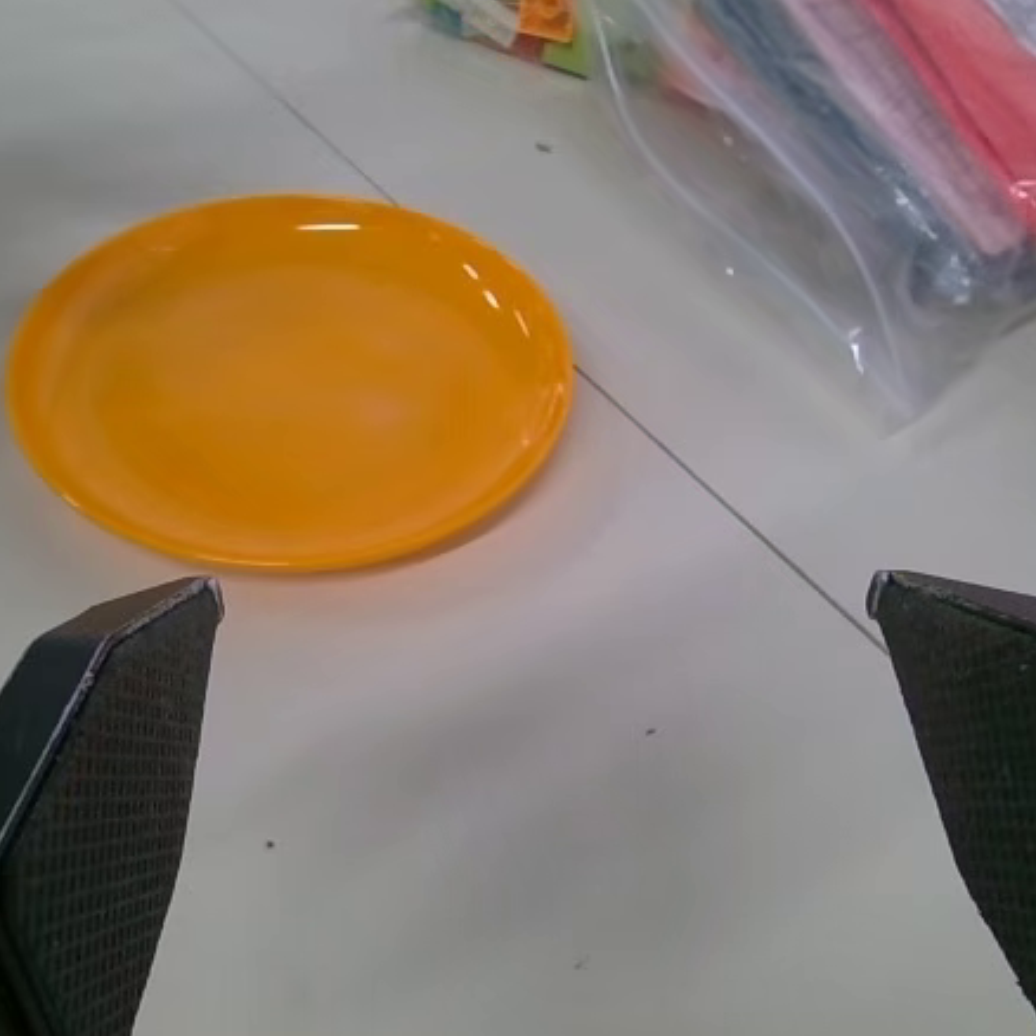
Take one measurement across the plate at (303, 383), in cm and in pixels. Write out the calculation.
Physical size ≈ 19.9 cm
Edges: (8, 383), (571, 383)
Size in pixels = 571 - 8 = 563 px
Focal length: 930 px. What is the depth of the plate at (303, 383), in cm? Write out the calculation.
Distance from the camera = focal length × physical size / size in pixels = 930 × 19.9 / 563 = 32.9 cm
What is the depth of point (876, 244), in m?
0.37
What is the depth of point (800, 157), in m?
0.37
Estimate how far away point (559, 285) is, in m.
0.40
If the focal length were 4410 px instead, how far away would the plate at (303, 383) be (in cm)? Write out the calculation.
Distance from the camera = focal length × physical size / size in pixels = 4410 × 19.9 / 563 = 155.9 cm
